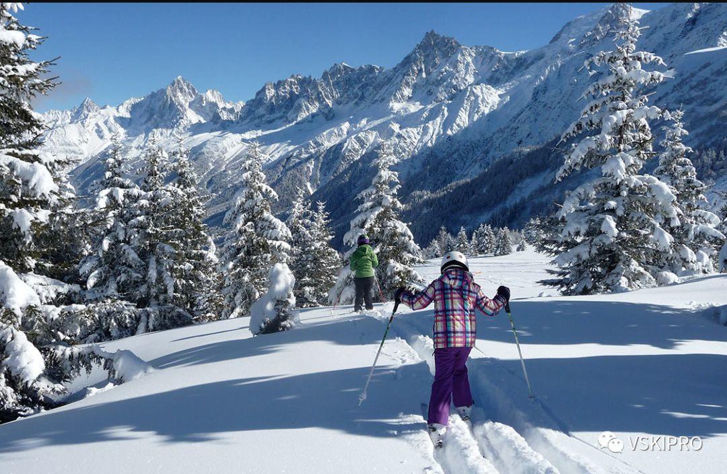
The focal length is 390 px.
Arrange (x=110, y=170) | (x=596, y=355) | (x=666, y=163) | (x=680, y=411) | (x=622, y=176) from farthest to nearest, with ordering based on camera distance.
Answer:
(x=666, y=163), (x=110, y=170), (x=622, y=176), (x=596, y=355), (x=680, y=411)

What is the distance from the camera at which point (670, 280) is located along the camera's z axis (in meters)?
15.9

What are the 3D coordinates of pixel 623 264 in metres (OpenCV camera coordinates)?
(9.91, 1.06, 15.04)

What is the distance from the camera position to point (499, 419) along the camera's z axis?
16.4 ft

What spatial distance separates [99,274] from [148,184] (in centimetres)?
509

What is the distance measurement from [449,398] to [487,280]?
38.9 m

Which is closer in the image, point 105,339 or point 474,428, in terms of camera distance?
point 474,428

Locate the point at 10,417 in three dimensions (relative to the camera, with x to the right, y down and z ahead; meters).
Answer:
(-7.12, 3.63, 7.96)

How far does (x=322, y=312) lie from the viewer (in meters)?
13.6

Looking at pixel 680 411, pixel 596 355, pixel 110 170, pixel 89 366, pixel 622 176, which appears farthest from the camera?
pixel 110 170

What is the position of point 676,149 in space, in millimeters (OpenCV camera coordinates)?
(18679, -5197, 23531)

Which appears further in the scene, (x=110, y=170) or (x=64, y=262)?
(x=110, y=170)

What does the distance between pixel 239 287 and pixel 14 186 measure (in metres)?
14.7

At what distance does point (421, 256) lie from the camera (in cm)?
2153

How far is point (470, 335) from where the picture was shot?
195 inches

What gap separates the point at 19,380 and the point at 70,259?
33.0 feet

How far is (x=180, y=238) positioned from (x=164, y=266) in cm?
273

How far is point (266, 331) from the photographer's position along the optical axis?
10484 millimetres

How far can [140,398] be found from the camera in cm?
619

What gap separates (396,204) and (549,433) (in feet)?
54.2

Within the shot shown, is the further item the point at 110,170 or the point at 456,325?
the point at 110,170

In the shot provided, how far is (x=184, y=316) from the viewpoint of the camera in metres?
19.5

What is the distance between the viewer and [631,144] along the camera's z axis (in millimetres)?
15547
